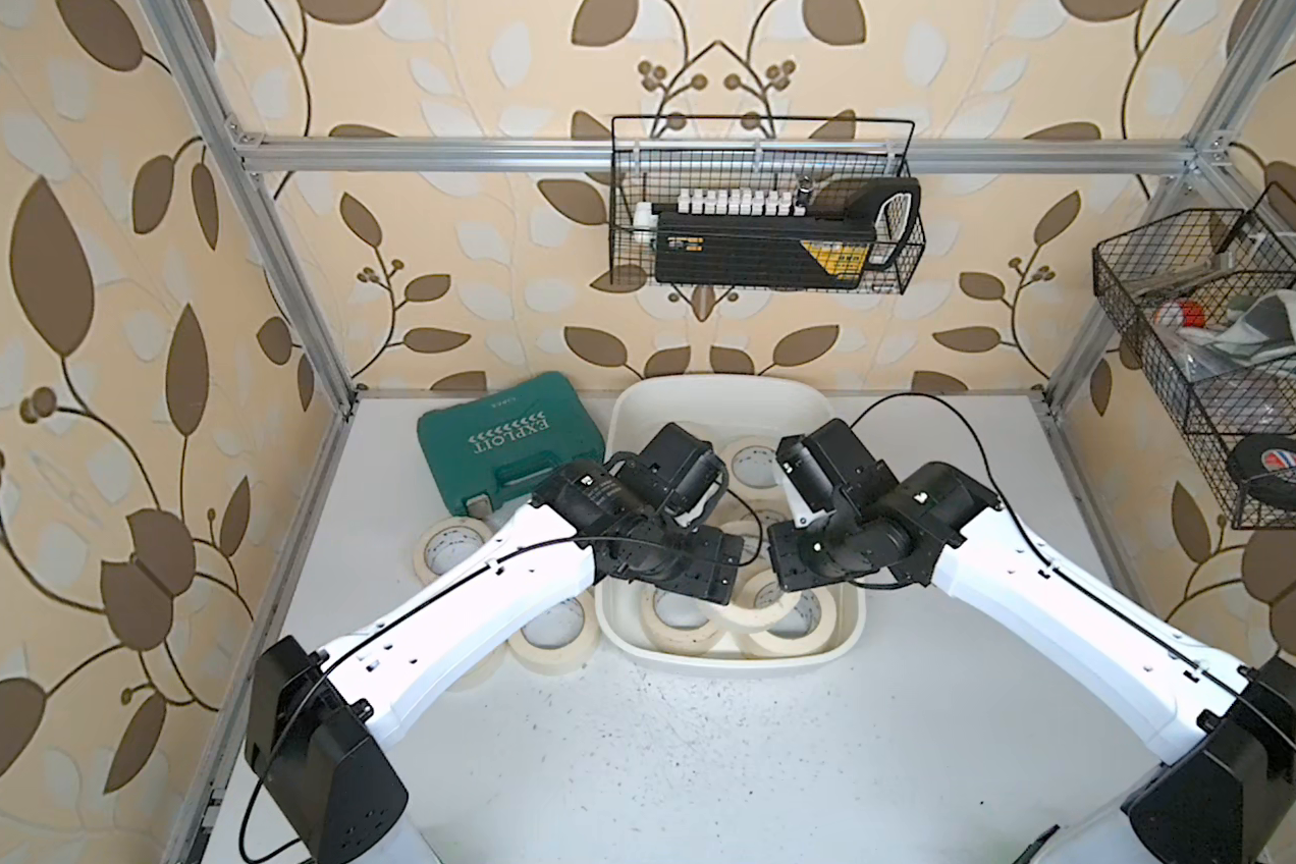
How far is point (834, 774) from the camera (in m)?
0.855
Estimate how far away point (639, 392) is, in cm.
111.9
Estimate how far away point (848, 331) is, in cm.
118.2
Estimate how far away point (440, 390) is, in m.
1.259
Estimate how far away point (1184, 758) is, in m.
0.441
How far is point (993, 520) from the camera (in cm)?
53.0
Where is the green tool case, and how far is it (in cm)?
(469, 449), 110.6 cm
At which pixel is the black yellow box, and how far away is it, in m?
(852, 231), 0.849 m
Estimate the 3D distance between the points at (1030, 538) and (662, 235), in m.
0.517
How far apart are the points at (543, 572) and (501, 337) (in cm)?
74.5
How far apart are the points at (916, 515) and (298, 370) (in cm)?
98.1
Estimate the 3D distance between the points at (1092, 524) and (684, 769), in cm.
70.7
